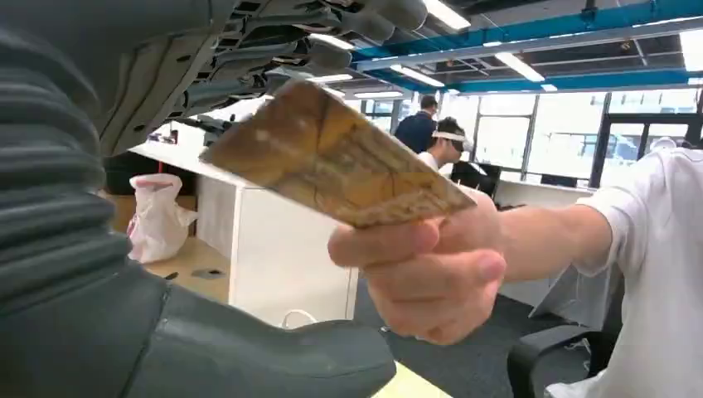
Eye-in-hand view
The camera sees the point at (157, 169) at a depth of 910 mm.
